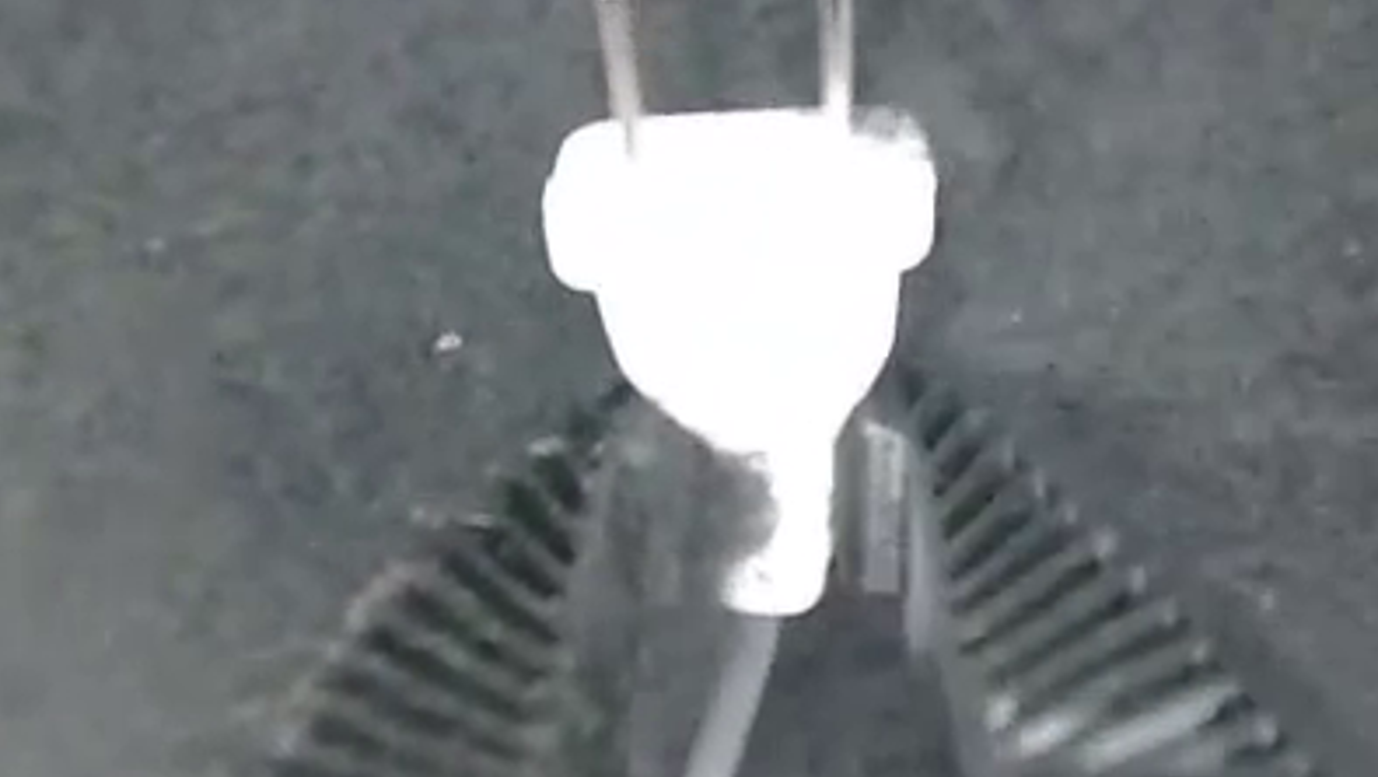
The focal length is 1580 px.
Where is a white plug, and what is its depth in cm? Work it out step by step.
Location: (743, 243)
Endpoints: (542, 216), (895, 303)
Apparent size = √((895 − 542)² + (303 − 216)²) = 364 px
Real size ≈ 2.5 cm
Distance = focal length × real size ÷ apparent size = 1580 × 2.5 ÷ 364 = 10.9 cm
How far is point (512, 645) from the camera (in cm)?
9.5
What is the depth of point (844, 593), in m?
0.12
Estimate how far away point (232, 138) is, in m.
0.11
